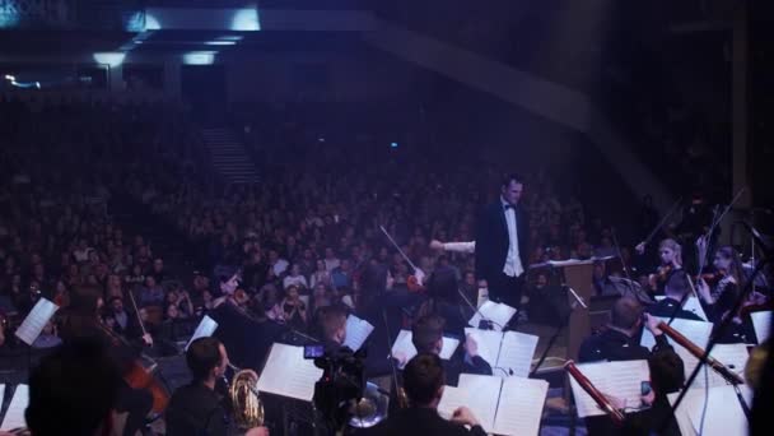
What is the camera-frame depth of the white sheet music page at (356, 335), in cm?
631.2
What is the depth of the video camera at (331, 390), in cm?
372.1
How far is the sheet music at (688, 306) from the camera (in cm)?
684.4
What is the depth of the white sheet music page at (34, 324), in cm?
671.1
